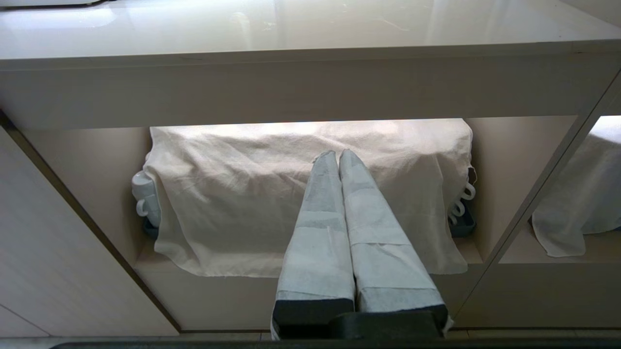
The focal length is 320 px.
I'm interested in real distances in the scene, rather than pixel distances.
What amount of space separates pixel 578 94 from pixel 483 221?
14.27 inches

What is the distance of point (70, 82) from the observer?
396 mm

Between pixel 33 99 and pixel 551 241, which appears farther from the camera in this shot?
pixel 551 241

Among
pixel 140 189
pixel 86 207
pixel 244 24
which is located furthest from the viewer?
pixel 140 189

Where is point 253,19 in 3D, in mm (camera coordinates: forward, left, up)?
(455, 85, 232)

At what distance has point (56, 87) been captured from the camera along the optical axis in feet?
1.318

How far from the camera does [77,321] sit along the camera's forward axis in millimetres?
897

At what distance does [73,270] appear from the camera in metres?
0.702

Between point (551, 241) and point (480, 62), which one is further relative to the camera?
point (551, 241)

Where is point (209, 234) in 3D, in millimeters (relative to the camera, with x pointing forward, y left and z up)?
(736, 239, -131)

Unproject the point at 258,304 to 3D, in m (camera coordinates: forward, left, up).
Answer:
(0.854, 0.145, -0.343)

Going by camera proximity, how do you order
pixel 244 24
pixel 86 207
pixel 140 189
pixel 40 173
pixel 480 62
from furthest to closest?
1. pixel 140 189
2. pixel 86 207
3. pixel 40 173
4. pixel 244 24
5. pixel 480 62

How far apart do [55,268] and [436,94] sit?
850 millimetres

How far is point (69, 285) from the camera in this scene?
2.465 ft

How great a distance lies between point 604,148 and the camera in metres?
0.635

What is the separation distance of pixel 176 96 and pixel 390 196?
0.458m

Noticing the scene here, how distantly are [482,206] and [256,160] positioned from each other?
51.5cm

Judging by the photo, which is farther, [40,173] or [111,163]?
[111,163]

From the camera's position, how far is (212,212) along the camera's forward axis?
0.718 m

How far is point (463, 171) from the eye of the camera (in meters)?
0.673

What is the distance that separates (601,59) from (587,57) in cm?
1.9

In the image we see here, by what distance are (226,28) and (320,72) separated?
6.08 inches

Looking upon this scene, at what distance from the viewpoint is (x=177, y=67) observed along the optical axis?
38.0cm
